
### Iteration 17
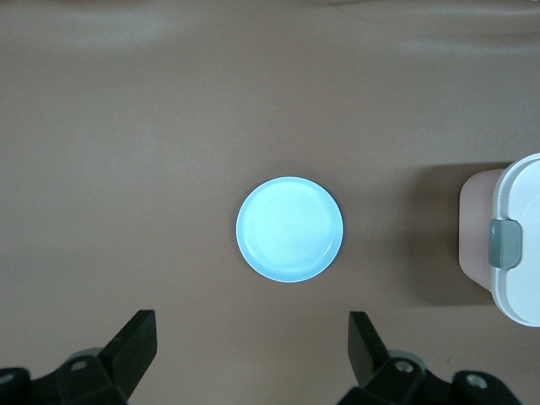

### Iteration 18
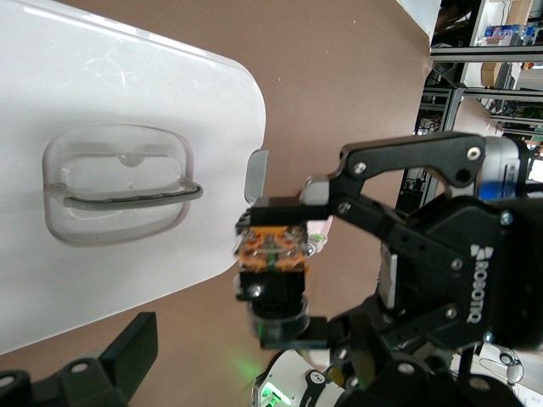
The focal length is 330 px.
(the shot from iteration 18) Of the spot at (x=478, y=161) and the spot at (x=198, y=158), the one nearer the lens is the spot at (x=478, y=161).
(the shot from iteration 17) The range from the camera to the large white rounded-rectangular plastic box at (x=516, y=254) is 428 mm.
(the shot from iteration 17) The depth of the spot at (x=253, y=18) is 557 mm.
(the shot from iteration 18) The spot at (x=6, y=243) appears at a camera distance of 211 mm.
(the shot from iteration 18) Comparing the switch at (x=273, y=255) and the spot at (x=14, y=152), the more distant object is the spot at (x=14, y=152).
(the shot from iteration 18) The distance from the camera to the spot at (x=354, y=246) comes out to 1084 mm.
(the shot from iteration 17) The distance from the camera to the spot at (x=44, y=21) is 562 mm.
